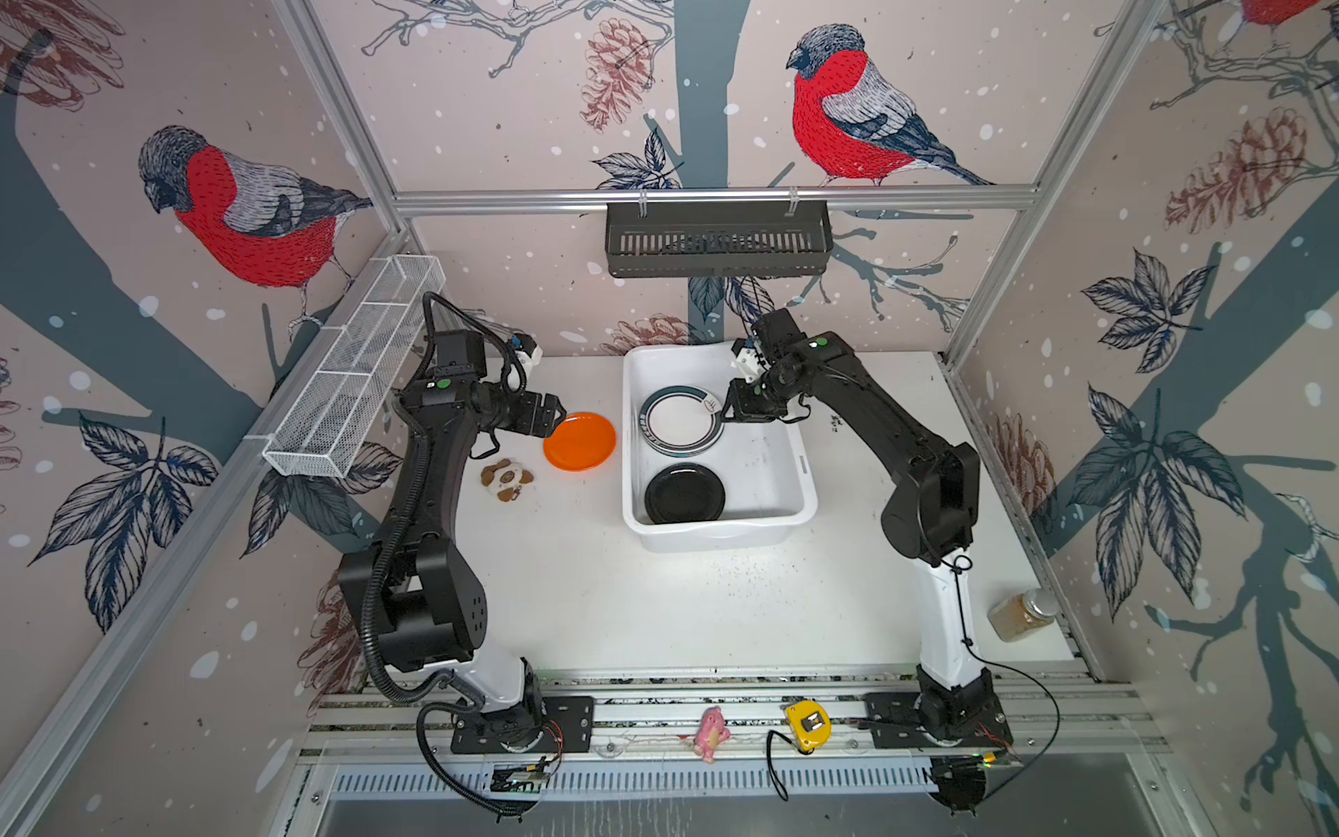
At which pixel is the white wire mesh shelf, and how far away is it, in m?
(398, 290), 0.926 m
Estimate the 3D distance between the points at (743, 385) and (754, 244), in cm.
39.0
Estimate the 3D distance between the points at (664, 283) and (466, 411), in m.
0.645
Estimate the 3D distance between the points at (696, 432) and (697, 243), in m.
0.397
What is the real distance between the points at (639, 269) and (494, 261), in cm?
36.0
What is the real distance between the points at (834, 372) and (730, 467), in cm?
43.0
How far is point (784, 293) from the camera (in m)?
1.147
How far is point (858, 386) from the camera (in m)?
0.635
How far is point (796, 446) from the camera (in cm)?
90.3
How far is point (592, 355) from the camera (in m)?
1.273
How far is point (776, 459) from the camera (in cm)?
103.2
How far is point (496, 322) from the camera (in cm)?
120.2
